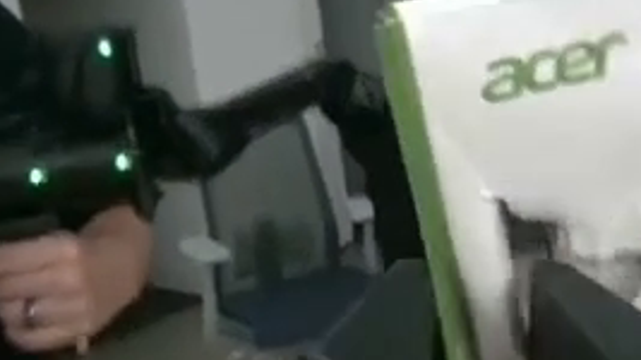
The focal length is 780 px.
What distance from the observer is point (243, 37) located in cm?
436.7

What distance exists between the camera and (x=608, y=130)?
109mm

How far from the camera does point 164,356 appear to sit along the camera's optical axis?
12.958 feet

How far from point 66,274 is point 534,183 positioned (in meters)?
0.408

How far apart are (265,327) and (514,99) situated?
2797 mm

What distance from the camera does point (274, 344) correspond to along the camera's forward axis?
2.756m

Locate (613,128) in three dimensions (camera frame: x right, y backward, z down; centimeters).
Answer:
(4.3, -10.9, -0.8)

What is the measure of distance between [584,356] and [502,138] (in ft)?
0.124

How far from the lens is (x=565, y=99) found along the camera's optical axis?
0.108 metres

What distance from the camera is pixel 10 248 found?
0.468 meters

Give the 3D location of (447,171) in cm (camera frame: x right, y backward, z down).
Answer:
(1.8, -10.7, -0.1)

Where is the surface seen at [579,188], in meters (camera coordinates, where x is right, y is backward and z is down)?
(0.038, -0.110, 0.001)

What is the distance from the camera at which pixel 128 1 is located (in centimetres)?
432.8

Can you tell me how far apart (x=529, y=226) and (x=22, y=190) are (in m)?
0.401

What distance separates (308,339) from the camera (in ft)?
8.839

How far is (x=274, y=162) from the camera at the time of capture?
3189 millimetres

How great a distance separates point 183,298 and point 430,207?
4.812m
